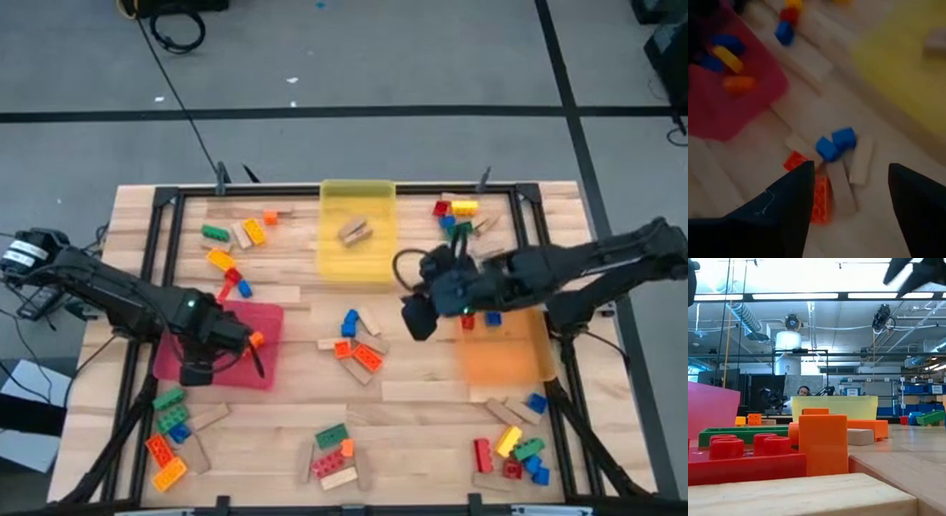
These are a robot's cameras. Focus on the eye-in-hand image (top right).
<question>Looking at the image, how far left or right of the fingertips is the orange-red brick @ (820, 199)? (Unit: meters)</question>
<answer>Around 0.027 meters to the left.</answer>
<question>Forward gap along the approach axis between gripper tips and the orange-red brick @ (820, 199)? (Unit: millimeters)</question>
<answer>Approx. 175 millimeters.</answer>
